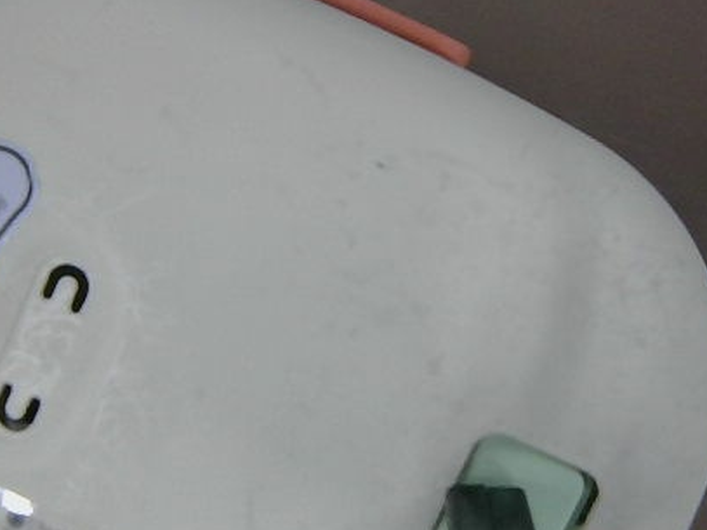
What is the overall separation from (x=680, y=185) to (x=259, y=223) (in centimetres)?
22.4

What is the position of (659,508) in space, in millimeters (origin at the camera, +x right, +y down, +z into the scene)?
(59, 47, 152)

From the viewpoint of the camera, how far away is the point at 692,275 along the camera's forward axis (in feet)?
0.493

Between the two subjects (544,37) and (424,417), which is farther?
(544,37)

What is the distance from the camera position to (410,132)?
0.148 metres

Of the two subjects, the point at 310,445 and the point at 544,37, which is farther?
the point at 544,37

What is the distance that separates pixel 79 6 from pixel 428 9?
194 mm

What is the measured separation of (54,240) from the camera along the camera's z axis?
15.6 cm

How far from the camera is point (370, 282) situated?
5.86 inches

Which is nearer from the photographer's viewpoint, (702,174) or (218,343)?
(218,343)

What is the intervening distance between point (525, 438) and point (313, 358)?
0.042 meters

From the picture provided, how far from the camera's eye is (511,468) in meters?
0.149

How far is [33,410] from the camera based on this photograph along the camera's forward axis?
0.159 m

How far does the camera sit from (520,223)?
14.6cm

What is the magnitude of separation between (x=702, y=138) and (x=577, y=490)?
213 millimetres

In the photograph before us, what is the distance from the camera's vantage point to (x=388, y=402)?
0.493ft

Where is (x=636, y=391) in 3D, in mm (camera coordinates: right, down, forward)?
(53, 24, 147)

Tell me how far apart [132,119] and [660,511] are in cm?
12.5

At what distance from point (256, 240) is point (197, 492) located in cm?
4.9

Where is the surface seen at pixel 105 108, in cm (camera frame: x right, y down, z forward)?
(-4.6, -2.9, 15.3)

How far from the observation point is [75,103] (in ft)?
0.504
